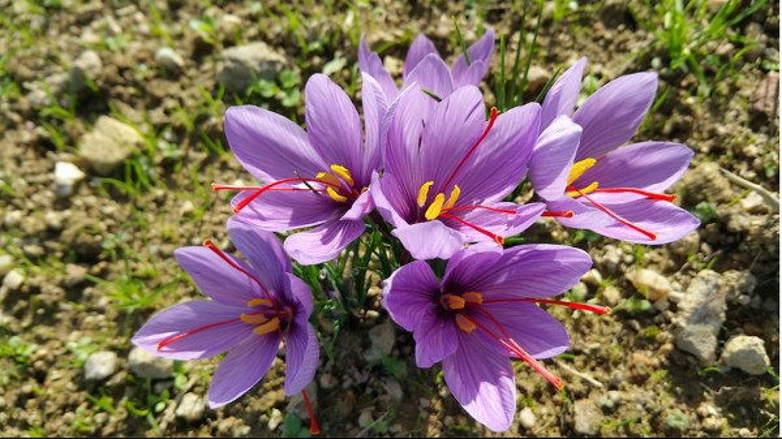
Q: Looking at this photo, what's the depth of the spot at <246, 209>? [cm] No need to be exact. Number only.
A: 20
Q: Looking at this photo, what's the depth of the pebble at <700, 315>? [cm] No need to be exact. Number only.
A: 26
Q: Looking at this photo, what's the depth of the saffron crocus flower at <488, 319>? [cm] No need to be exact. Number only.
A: 21
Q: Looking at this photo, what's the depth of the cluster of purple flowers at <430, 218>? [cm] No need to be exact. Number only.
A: 19
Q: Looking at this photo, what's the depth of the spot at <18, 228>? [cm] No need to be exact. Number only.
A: 30
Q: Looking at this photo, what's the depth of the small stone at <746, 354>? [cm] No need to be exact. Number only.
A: 25
